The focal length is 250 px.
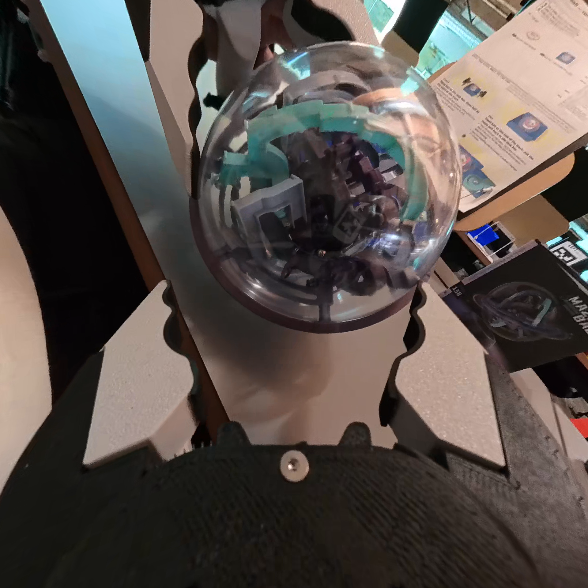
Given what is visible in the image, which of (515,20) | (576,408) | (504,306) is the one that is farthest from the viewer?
(576,408)

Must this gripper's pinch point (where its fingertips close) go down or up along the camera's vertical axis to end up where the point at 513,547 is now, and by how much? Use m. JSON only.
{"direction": "down", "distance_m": 0.058}

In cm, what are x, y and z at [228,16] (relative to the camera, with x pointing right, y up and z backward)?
(-3.9, 16.6, -14.8)

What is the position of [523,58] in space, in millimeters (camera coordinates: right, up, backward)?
(457, 469, -490)

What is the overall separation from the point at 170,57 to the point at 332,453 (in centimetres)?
18.2

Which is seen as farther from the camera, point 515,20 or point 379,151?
point 515,20

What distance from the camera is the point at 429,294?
109mm

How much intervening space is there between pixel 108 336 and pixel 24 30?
4.869ft

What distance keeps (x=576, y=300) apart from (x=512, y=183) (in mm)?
244

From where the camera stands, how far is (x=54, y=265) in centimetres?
18.1

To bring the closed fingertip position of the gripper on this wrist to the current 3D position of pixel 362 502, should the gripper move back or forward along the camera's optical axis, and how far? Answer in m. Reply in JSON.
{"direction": "back", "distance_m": 0.108}

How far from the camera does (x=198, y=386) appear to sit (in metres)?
0.072

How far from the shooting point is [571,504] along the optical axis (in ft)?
0.157

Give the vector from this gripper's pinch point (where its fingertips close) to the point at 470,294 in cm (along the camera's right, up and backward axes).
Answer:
(32.5, -1.5, -30.0)

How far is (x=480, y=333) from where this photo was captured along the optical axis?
1.450 feet

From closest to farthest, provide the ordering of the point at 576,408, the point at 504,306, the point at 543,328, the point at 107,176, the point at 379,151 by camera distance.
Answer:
the point at 379,151
the point at 107,176
the point at 543,328
the point at 504,306
the point at 576,408

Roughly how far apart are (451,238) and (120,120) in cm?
195.0

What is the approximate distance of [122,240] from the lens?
219 millimetres

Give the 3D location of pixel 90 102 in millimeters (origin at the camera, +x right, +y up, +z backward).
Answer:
(-169, 160, -206)

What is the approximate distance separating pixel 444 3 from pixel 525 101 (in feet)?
5.186

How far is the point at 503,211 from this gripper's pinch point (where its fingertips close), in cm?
52.8

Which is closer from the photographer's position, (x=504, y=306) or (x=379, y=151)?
(x=379, y=151)

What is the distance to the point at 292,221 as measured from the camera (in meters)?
0.111

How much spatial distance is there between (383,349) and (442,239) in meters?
0.170

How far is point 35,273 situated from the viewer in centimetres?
17.1

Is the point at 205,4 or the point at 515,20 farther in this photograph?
the point at 515,20

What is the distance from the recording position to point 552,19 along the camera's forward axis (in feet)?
1.600
